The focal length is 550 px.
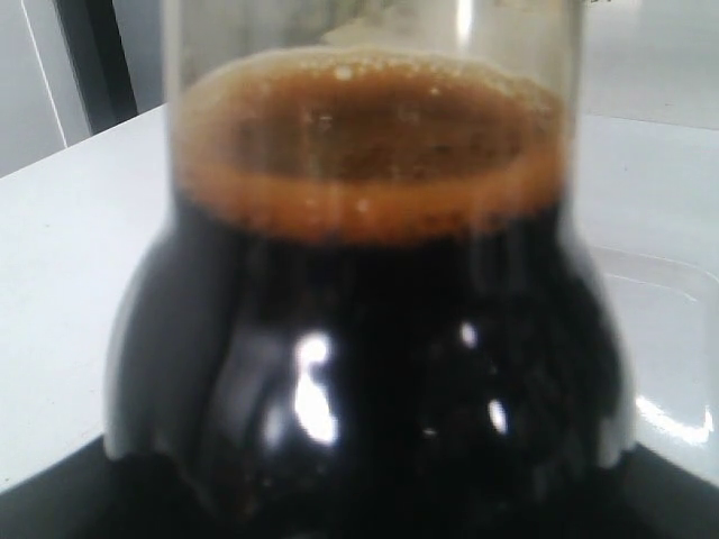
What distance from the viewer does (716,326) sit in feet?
0.99

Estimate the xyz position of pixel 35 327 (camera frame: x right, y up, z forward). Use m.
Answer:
(-0.183, -0.047, 0.317)

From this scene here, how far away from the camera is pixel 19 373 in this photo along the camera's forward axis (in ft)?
0.95

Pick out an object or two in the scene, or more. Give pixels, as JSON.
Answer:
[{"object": "bottle", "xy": [360, 338]}]

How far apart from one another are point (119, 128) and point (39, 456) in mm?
381

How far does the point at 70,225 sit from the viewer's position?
40.4cm

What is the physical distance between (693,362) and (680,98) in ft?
1.37

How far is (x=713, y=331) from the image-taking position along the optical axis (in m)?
0.30

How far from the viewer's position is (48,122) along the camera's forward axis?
89.0cm

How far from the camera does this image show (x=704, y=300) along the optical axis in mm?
319

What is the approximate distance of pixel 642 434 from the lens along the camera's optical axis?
247mm

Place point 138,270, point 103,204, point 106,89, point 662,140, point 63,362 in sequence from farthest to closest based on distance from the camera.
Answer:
1. point 106,89
2. point 662,140
3. point 103,204
4. point 138,270
5. point 63,362

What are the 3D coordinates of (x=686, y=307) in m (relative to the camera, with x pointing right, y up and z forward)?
(0.186, -0.035, 0.316)

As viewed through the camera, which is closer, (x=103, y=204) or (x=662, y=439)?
(x=662, y=439)

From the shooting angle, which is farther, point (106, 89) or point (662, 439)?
point (106, 89)

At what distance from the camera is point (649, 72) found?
66.5 centimetres

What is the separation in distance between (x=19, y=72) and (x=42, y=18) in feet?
0.29

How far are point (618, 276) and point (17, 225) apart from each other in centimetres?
41.3
